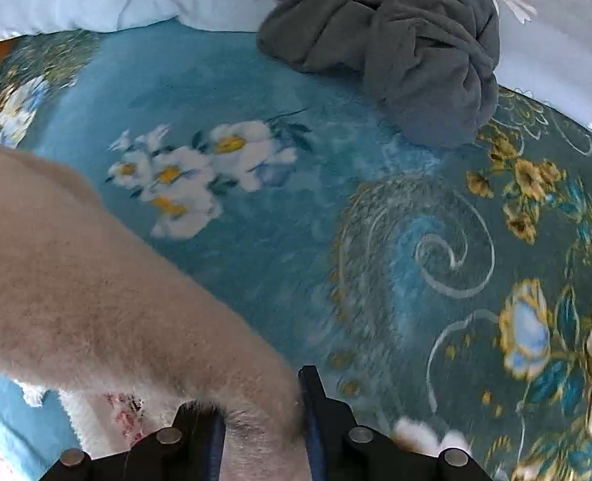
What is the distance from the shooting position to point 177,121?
329mm

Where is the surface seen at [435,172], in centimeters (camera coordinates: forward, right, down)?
(28.3, 13.4, -6.8)

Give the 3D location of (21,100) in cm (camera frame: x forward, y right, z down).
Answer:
(40.8, -51.4, -30.6)

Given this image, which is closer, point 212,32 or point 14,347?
point 14,347

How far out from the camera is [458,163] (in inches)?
11.17

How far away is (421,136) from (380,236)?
0.10 metres

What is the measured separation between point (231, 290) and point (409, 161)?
0.20m

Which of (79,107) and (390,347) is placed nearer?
(390,347)

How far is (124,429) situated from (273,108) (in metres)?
0.33

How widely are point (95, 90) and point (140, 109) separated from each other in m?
0.12

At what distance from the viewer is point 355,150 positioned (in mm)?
294

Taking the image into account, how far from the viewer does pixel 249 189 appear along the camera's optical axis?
293 millimetres

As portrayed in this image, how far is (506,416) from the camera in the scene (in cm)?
22.1

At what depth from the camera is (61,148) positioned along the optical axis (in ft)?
1.16

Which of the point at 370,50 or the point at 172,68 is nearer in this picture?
the point at 370,50

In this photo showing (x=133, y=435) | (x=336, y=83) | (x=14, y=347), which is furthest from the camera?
(x=336, y=83)

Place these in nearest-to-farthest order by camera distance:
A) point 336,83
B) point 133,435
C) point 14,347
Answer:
point 14,347 → point 133,435 → point 336,83

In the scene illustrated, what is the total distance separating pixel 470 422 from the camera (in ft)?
0.74

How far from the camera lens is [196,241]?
28.6 cm

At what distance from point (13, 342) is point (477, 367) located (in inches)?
12.45

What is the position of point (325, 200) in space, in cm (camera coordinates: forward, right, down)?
(28.4, 2.7, -3.6)

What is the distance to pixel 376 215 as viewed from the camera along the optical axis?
10.91 inches

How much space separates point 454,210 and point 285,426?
24.9 centimetres
